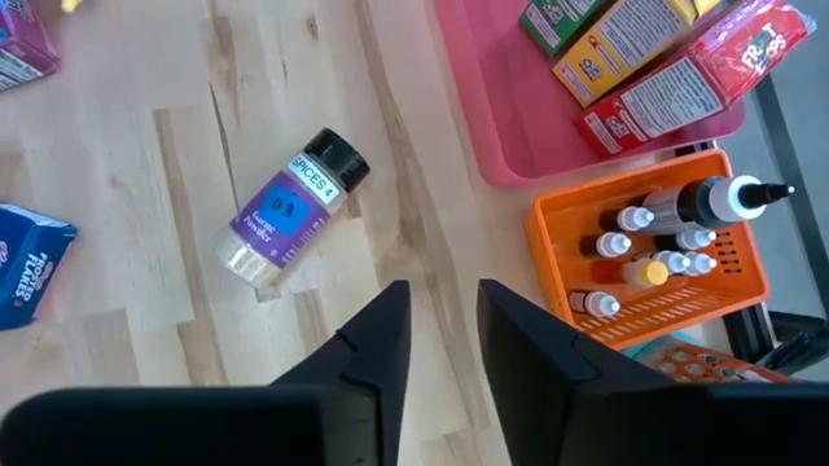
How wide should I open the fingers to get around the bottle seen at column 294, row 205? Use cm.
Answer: 4.4
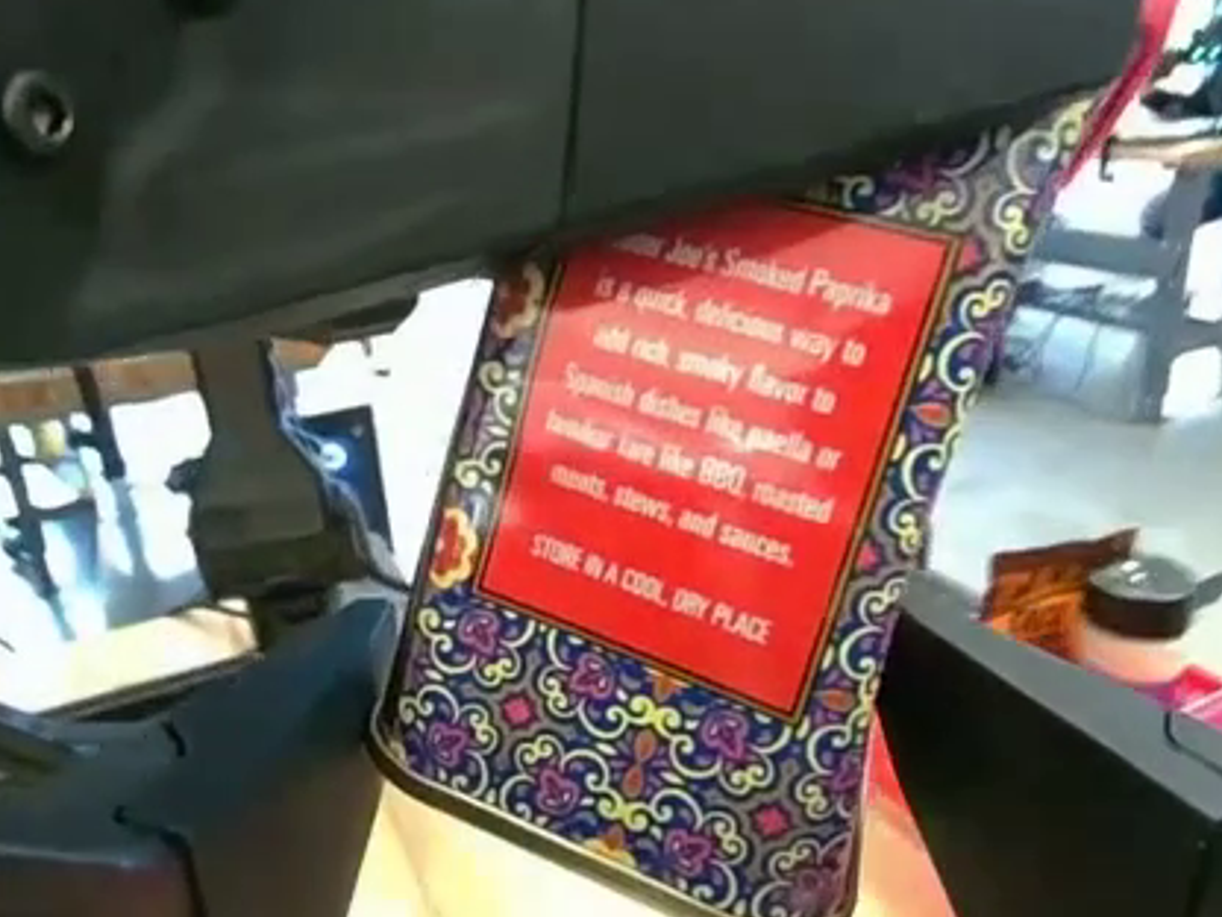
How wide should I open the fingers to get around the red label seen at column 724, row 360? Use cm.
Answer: 3.0
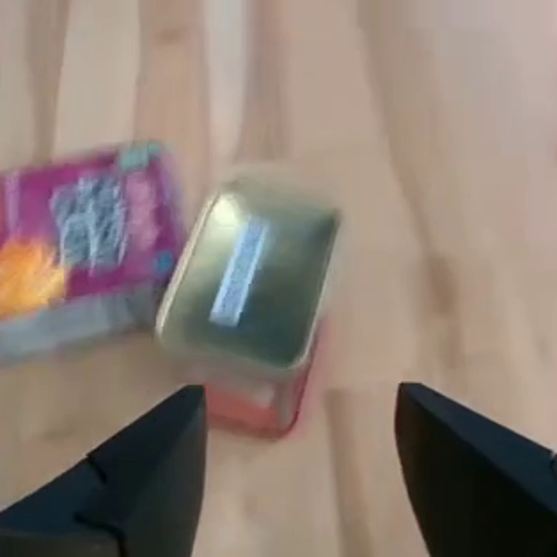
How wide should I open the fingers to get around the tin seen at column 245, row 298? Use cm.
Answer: 5.0
